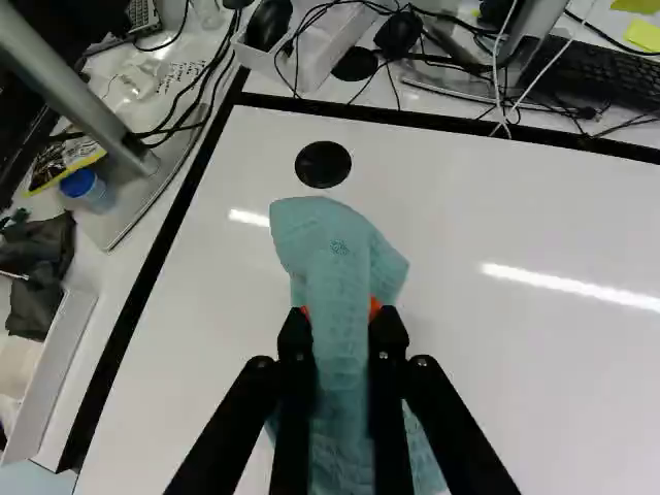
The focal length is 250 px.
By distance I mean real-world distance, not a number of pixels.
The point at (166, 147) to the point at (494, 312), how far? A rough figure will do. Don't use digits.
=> twenty-four inches
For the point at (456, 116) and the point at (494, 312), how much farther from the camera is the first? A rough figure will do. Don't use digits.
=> four inches
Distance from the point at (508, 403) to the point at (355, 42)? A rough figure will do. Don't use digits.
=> twenty-four inches
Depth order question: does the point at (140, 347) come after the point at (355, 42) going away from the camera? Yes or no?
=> no
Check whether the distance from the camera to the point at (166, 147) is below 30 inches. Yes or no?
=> yes
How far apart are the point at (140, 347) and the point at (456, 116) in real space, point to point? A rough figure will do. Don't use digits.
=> twenty-three inches
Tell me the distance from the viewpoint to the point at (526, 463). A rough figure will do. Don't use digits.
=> ten inches
